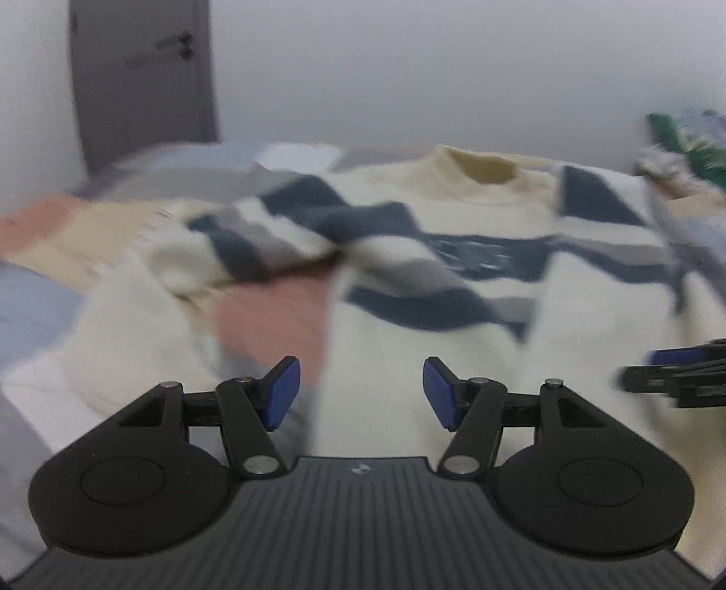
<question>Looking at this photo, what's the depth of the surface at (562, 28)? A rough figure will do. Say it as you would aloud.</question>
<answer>seventy-six centimetres</answer>
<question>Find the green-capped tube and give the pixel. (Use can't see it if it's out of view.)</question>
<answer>can't see it</answer>
